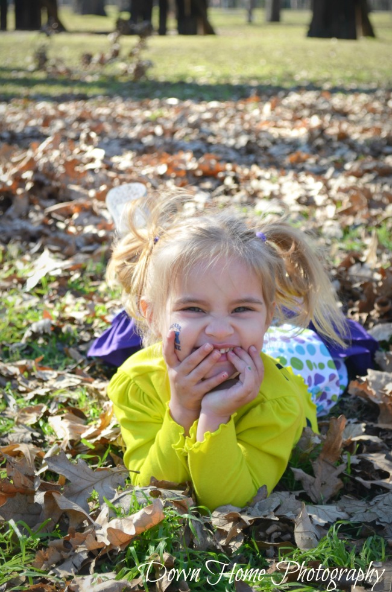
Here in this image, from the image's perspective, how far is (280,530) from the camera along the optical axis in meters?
2.23

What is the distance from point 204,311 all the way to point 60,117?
912 centimetres

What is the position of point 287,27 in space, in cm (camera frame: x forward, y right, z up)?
(4047, 610, 1791)

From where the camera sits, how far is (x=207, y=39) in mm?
26922

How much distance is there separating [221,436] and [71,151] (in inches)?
239

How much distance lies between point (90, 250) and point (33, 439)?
7.60 ft

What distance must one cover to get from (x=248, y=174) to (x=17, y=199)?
2539 millimetres

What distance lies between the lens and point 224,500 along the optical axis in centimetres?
228

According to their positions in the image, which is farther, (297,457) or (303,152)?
(303,152)

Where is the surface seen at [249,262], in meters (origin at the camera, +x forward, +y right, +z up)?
(2.35, 0.21, 0.13)

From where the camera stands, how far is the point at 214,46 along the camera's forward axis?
23984 millimetres

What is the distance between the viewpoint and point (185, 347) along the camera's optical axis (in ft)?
7.36

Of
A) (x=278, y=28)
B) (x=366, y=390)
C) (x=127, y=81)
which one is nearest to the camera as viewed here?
(x=366, y=390)

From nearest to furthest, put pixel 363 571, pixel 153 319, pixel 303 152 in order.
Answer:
pixel 363 571, pixel 153 319, pixel 303 152

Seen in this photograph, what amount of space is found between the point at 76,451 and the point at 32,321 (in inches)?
57.3

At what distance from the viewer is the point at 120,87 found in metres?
15.3

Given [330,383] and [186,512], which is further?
[330,383]

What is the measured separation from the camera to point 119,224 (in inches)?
134

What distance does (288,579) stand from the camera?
2.03 meters

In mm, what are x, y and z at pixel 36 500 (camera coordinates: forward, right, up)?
(2404, -633, -811)

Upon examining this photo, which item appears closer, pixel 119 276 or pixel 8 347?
pixel 119 276

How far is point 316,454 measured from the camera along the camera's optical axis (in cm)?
267

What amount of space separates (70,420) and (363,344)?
5.41 ft
